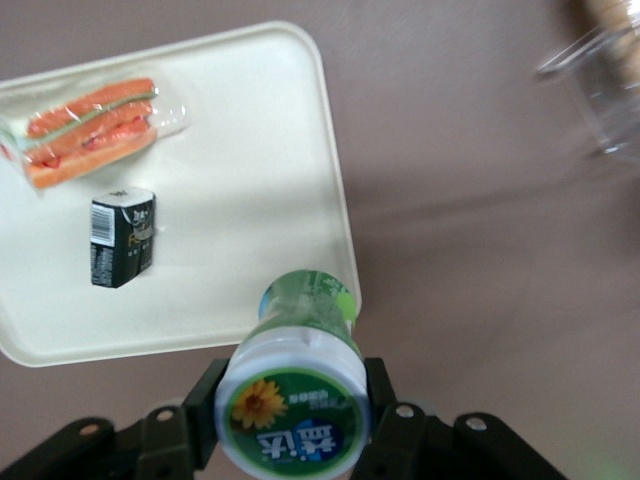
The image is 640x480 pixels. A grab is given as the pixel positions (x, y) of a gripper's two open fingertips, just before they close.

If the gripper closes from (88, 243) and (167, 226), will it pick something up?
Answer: Yes

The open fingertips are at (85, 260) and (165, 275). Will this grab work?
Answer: Yes

